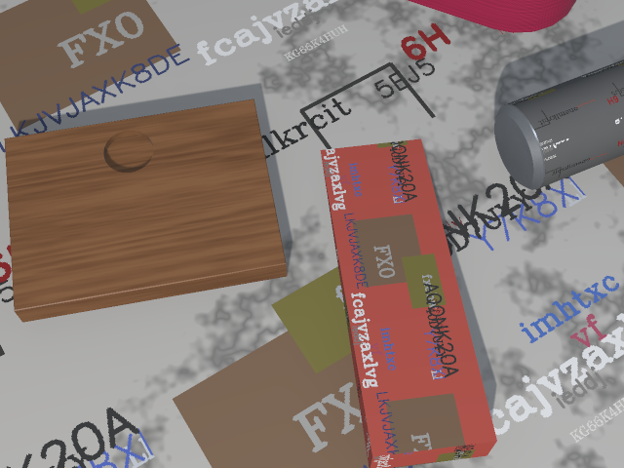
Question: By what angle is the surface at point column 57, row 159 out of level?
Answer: 0 degrees

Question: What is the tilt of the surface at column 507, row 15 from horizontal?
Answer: 90 degrees

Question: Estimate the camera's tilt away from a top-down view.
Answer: 26 degrees

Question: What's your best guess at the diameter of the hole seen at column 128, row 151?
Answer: 3.0 cm

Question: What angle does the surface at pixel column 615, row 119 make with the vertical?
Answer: 55 degrees

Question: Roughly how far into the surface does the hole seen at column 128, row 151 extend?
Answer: 0.5 cm

